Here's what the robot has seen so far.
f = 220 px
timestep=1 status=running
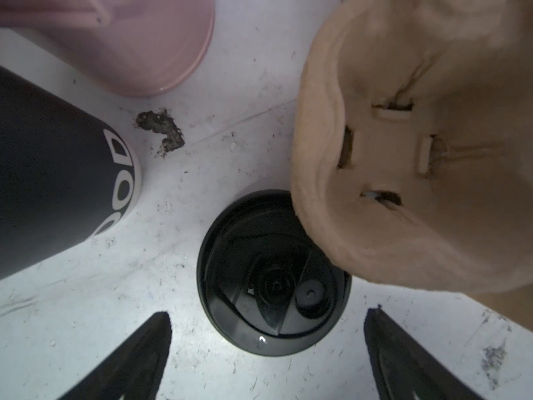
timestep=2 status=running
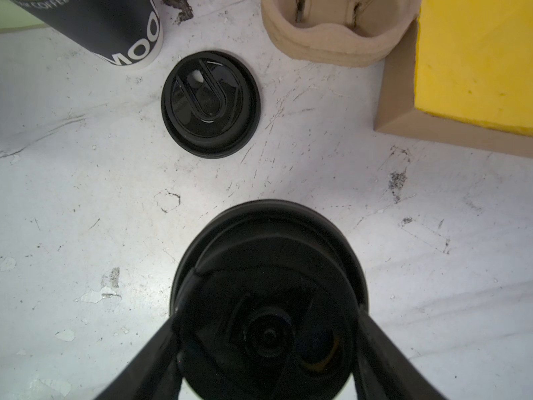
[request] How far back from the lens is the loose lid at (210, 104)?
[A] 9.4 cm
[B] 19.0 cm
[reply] [B] 19.0 cm
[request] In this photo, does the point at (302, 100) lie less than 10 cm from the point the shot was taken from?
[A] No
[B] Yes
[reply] [A] No
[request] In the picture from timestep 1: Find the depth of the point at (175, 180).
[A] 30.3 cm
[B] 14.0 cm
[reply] [B] 14.0 cm
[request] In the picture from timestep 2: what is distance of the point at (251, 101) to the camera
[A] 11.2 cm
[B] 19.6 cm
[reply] [B] 19.6 cm
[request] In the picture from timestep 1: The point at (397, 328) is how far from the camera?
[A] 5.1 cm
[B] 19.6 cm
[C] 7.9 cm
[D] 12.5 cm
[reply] [C] 7.9 cm
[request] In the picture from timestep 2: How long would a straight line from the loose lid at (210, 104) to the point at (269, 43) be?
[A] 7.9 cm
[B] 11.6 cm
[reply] [A] 7.9 cm
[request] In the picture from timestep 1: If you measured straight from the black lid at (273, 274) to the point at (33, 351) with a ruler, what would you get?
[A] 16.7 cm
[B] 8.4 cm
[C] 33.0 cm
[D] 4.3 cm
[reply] [A] 16.7 cm
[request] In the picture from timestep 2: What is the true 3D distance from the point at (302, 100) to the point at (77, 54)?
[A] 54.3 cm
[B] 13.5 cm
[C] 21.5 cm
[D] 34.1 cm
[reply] [C] 21.5 cm
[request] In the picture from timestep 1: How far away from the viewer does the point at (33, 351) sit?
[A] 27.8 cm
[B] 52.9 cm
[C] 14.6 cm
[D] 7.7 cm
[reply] [C] 14.6 cm
